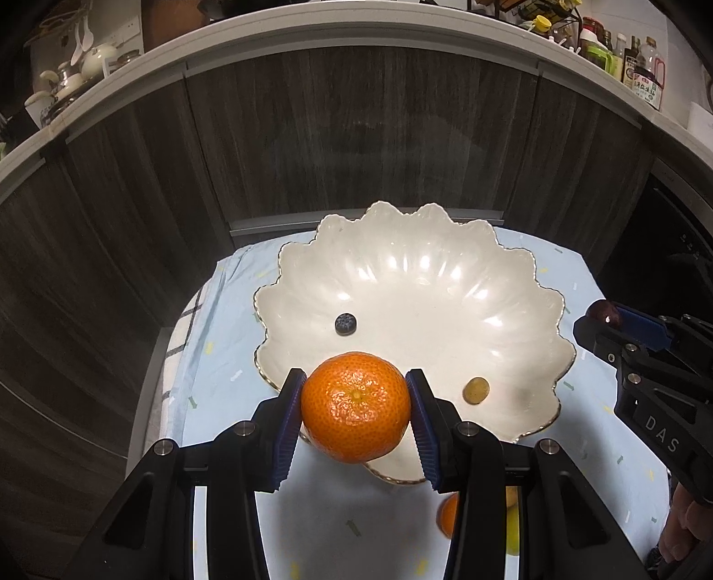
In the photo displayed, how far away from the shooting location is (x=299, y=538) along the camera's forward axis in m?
0.149

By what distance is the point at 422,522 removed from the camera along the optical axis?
0.521 ft

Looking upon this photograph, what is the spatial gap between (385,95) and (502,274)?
31.9 cm

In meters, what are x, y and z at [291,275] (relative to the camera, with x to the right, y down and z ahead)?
(-0.062, -0.014, 0.265)

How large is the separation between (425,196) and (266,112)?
1.065ft

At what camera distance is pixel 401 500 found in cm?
17.3

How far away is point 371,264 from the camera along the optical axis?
31.5 centimetres

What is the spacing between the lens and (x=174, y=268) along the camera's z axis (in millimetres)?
592

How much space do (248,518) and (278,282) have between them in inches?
8.81

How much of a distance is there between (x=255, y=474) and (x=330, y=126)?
1.515 feet

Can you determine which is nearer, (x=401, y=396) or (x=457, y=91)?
(x=401, y=396)

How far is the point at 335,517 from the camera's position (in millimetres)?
163

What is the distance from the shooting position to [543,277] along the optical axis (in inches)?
12.95

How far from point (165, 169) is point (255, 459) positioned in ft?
1.813

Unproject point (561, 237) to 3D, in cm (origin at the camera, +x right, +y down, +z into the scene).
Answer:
(52.4, -14.1, 57.7)

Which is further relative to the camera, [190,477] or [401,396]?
[401,396]

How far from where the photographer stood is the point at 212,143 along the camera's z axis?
0.393 m

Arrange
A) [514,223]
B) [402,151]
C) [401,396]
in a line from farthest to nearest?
[514,223] → [402,151] → [401,396]

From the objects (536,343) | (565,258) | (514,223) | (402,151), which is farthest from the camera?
(514,223)

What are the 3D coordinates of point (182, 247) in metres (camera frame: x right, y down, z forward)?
(-0.394, -0.100, 0.548)

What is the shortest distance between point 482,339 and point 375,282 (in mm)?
132

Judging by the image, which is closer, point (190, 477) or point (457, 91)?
point (190, 477)

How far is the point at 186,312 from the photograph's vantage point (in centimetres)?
30.8
